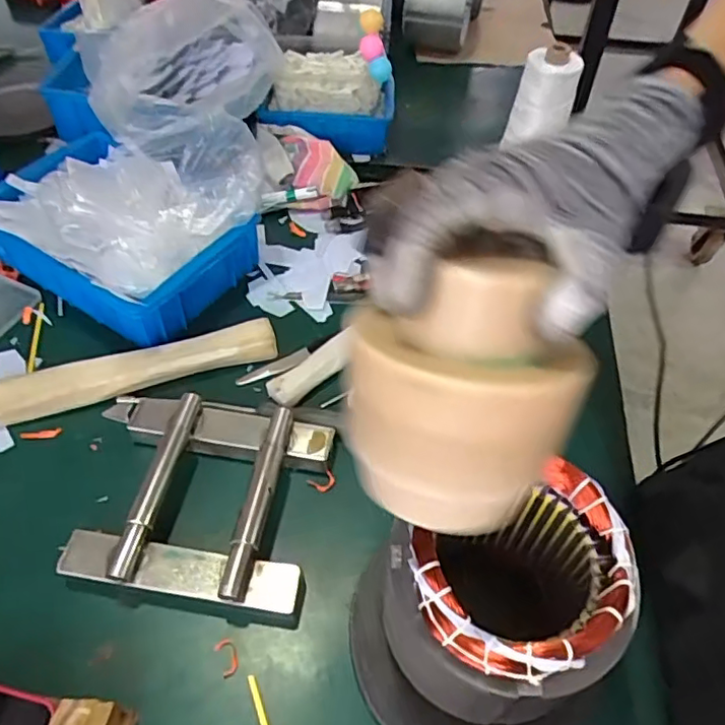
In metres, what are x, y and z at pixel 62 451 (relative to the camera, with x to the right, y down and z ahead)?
(-0.290, 0.086, 0.591)

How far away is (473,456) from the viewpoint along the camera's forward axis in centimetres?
25.7

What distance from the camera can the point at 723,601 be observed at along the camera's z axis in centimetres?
36.8

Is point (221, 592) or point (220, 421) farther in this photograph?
point (220, 421)

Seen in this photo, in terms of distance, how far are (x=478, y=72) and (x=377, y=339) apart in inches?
37.21

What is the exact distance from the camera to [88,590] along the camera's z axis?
51.4 cm

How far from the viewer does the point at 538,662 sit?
329 millimetres

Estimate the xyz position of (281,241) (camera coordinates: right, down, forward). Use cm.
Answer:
(-10.4, -15.6, 78.6)

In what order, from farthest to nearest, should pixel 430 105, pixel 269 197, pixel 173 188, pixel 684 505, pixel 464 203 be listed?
pixel 430 105 → pixel 269 197 → pixel 173 188 → pixel 684 505 → pixel 464 203

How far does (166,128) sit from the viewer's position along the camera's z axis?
66.3cm

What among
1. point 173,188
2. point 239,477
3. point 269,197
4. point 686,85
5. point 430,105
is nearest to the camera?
point 686,85

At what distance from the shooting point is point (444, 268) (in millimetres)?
252

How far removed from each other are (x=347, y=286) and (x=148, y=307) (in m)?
0.23

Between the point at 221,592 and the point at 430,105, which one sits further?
the point at 430,105

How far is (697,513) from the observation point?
44.6 cm

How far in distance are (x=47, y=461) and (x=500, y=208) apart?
51.2 cm

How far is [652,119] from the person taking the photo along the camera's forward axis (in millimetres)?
278

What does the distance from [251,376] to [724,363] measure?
137.3cm

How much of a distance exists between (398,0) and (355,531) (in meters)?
0.85

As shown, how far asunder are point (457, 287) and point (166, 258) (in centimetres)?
45.1

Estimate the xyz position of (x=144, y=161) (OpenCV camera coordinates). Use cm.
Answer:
(-24.6, -22.6, 69.0)

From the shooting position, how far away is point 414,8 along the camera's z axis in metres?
1.03

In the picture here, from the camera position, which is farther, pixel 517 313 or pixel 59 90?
pixel 59 90
